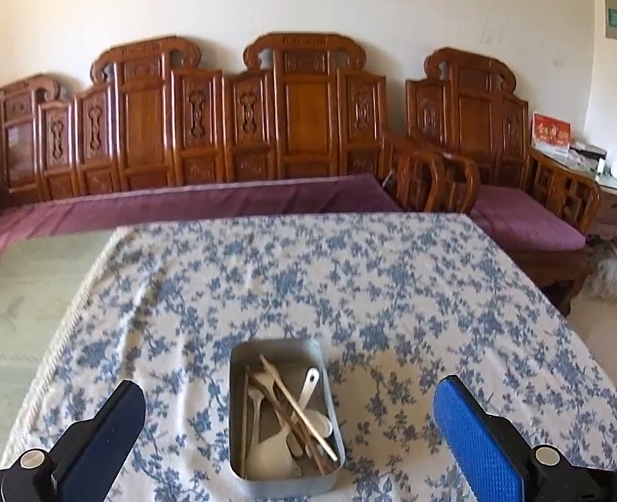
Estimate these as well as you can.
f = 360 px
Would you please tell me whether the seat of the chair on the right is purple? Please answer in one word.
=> Yes
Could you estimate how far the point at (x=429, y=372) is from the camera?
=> 499 millimetres
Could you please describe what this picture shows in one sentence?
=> A gray container of utensils sits on a table covered with a blue and white floral cloth, with carved wooden seating behind it and two gripper fingers at the bottom edges.
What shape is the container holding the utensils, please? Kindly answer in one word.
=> Rectangular
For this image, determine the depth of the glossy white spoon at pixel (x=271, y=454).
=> 355 millimetres
